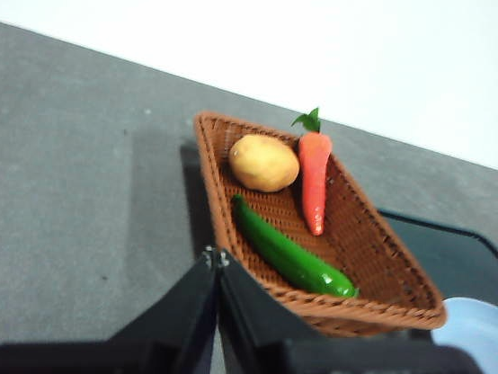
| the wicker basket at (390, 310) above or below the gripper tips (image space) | Below. |
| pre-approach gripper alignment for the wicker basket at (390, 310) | 129 millimeters right, 127 millimeters down. |
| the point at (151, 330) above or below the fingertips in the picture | Below. |
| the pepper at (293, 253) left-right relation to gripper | Right. |
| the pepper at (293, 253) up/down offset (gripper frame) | 114 millimeters down. |
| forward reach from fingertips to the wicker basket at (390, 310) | 139 millimeters. |
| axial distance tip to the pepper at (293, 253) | 200 millimeters. |
